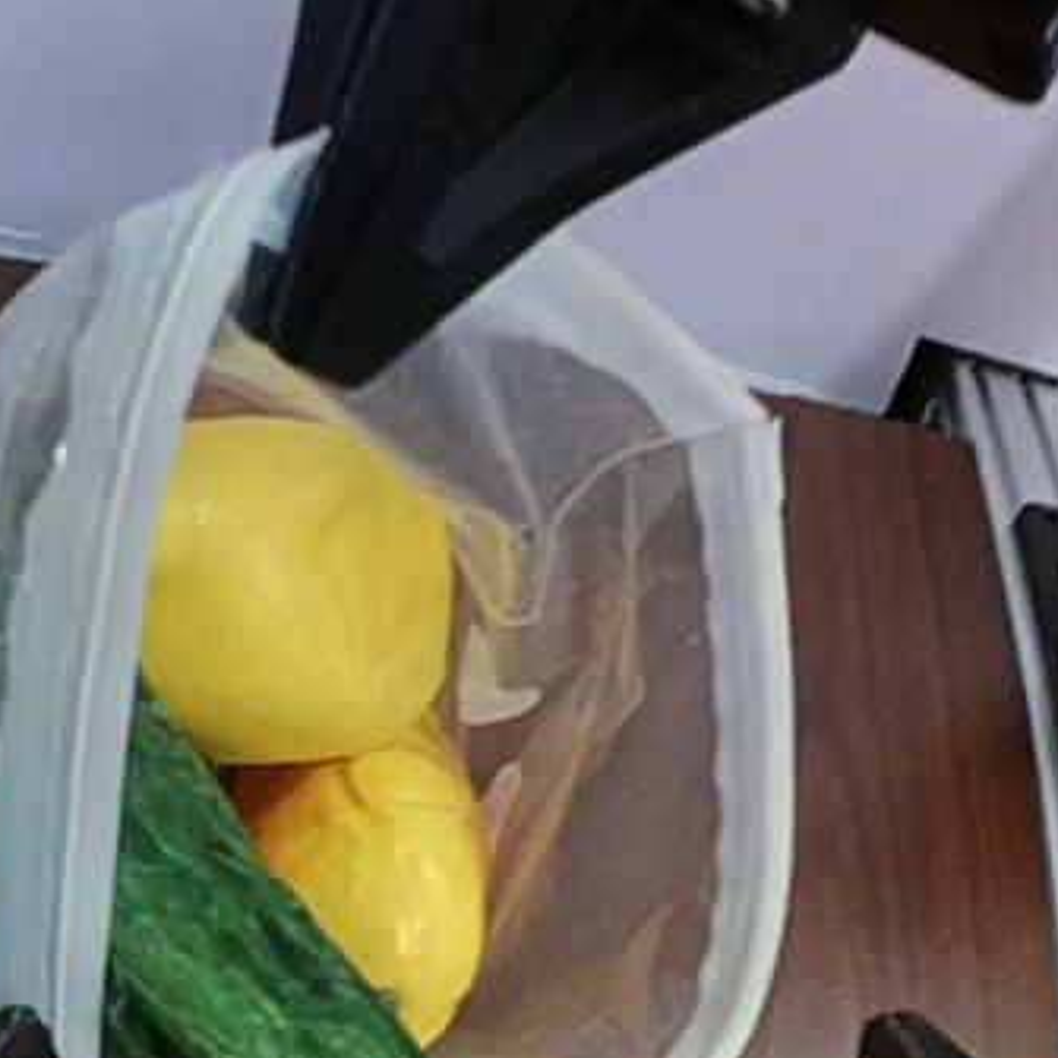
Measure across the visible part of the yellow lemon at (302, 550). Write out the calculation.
Real size: about 5.9 cm
Edges: (285, 758), (313, 424)
Size in pixels = sqrt((313 - 285)^2 + (758 - 424)^2) = 335 px
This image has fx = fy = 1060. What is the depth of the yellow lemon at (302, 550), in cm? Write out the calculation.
Distance from the camera = focal length * real size / size in pixels = 1060 * 5.9 / 335 = 18.7 cm
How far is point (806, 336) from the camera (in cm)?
53.1
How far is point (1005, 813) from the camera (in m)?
0.33
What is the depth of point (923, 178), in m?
0.46
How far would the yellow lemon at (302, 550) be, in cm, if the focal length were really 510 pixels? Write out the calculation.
Distance from the camera = focal length * real size / size in pixels = 510 * 5.9 / 335 = 9.0 cm
